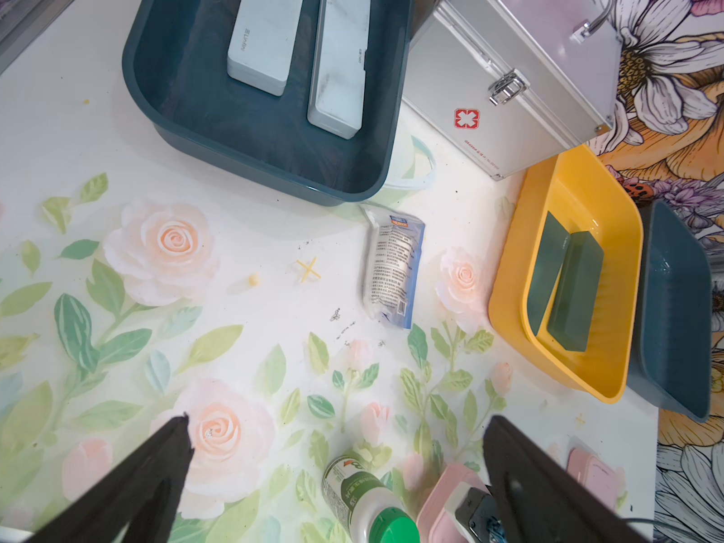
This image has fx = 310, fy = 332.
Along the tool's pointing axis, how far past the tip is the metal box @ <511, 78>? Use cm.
35 cm in the pointing direction.
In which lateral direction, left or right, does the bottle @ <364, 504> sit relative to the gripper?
Right, no doubt.
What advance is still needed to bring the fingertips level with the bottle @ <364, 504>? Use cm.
Close to 8 cm.
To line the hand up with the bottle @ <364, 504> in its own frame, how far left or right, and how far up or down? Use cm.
The sideways and vertical offset from the gripper's axis to the bottle @ <364, 504> is 2 cm right and 20 cm down.
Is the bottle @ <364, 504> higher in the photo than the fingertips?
No.
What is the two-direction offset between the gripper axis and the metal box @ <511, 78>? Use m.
It's 0.20 m right and 0.11 m up in the gripper's frame.
